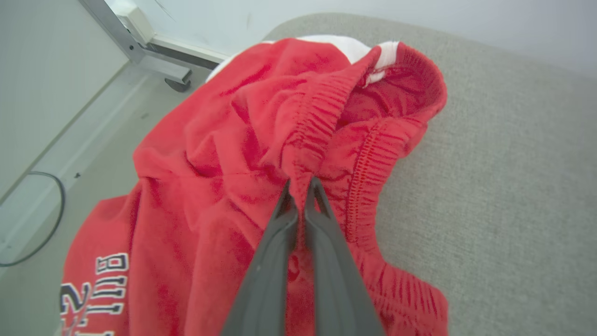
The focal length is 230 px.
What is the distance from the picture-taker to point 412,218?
14.0cm

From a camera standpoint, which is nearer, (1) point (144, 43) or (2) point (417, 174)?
(2) point (417, 174)

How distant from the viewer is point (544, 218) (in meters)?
0.133

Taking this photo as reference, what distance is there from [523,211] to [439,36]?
183mm

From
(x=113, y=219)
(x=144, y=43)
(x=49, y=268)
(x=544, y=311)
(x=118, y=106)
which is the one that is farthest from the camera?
(x=118, y=106)

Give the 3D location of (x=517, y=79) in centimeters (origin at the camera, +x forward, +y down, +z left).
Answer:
(18.6, -8.5, -18.8)

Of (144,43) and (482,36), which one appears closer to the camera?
(482,36)

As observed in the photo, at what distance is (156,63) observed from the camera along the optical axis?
0.639 meters

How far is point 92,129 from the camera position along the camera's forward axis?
657 millimetres

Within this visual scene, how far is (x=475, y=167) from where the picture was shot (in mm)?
151

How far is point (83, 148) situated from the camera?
649mm

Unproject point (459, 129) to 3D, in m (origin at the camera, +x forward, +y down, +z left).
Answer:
(0.165, -0.036, -0.119)

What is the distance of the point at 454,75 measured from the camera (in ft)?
0.626

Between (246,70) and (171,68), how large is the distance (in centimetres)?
56.1

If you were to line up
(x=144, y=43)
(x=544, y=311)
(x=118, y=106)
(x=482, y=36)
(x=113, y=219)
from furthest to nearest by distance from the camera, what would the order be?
(x=118, y=106), (x=144, y=43), (x=482, y=36), (x=113, y=219), (x=544, y=311)

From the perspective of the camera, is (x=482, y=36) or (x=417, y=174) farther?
(x=482, y=36)

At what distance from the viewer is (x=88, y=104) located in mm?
584

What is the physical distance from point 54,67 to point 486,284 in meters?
0.794

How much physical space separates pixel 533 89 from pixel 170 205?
0.307 m

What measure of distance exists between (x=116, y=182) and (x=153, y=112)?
0.244m

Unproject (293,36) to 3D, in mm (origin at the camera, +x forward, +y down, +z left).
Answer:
(255, -162, 6)

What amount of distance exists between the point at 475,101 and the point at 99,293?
290 mm

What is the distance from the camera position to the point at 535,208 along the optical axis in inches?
5.35
